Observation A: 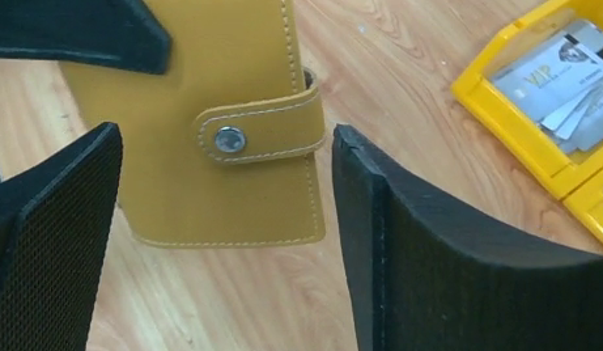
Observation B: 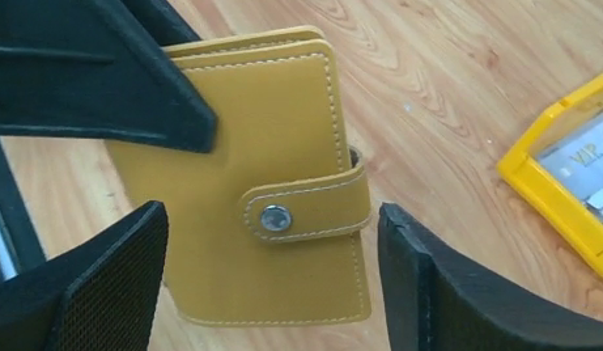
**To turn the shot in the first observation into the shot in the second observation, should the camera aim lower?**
no

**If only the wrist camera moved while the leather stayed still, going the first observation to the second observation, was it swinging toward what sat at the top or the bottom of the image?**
the top

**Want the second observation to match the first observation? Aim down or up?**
down

